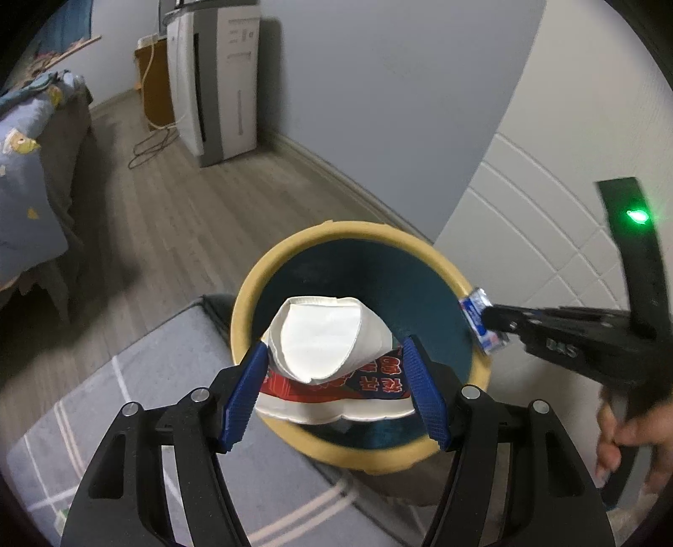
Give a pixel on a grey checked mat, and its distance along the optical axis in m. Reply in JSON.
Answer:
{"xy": [139, 379], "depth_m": 0.189}

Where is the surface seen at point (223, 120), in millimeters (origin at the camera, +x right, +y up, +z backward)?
(-375, 522, -681)

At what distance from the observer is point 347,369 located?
107 mm

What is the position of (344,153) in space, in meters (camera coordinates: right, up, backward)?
(0.019, 0.336, -0.646)

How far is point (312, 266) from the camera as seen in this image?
0.31 metres

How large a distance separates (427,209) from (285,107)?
0.57 m

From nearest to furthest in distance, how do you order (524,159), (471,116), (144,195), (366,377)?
(366,377)
(524,159)
(471,116)
(144,195)

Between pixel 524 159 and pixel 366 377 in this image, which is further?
pixel 524 159

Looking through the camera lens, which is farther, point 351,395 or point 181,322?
point 181,322

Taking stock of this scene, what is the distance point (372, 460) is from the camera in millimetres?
161

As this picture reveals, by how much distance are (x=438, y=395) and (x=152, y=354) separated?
0.26 m

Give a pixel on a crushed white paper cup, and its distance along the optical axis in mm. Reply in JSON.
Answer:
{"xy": [324, 349], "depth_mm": 112}

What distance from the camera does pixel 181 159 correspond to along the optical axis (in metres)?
0.79

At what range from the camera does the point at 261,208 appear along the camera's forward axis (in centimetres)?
67.7

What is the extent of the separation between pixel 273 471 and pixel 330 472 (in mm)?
49

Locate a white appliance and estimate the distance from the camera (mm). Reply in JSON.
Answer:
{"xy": [219, 84], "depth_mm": 568}

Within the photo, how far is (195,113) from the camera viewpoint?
599 mm

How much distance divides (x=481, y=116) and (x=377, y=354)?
1.502 feet

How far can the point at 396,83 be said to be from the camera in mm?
417

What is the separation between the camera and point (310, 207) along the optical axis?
704mm
